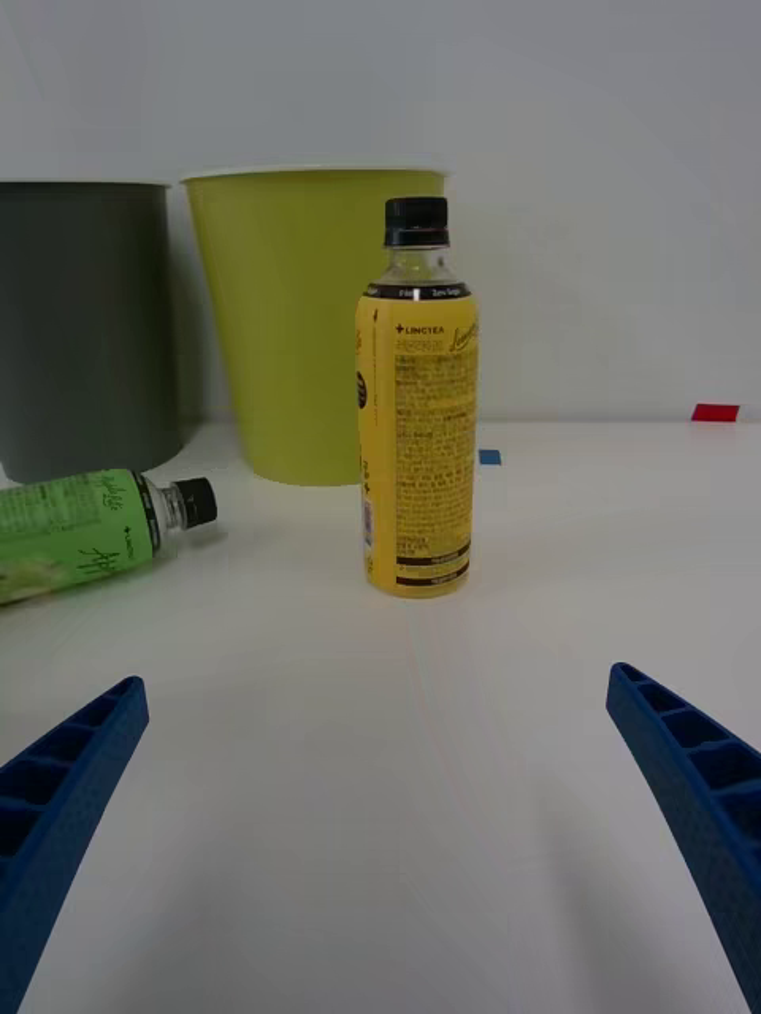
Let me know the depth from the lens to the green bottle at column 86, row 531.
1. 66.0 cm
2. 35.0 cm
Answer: 2
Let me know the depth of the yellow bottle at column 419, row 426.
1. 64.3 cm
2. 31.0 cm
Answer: 2
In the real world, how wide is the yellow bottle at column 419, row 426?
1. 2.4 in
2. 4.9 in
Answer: 1
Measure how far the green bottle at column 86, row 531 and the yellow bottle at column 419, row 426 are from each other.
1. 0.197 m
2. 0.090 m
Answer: 1
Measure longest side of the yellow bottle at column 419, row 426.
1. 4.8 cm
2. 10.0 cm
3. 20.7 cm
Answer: 3
